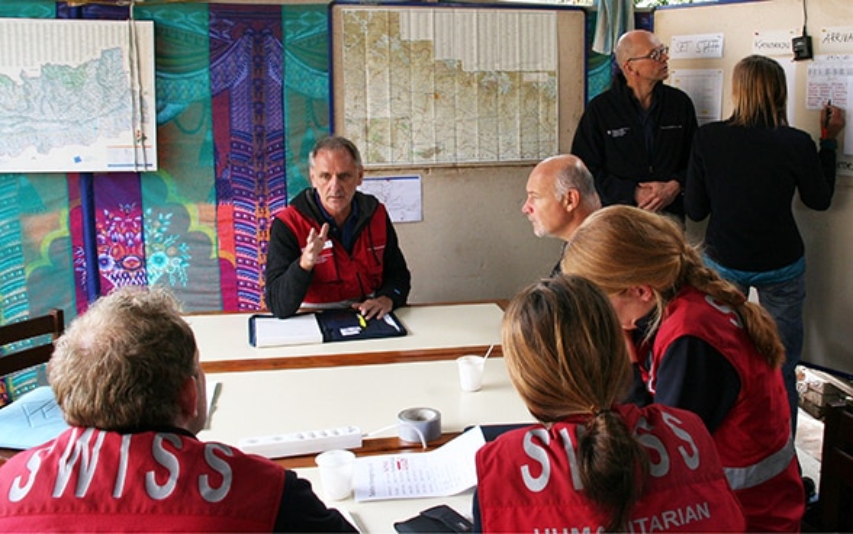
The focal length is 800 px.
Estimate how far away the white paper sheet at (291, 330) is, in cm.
274.2
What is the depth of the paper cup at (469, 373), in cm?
220.9
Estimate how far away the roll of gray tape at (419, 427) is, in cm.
188.5
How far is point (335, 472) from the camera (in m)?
1.602
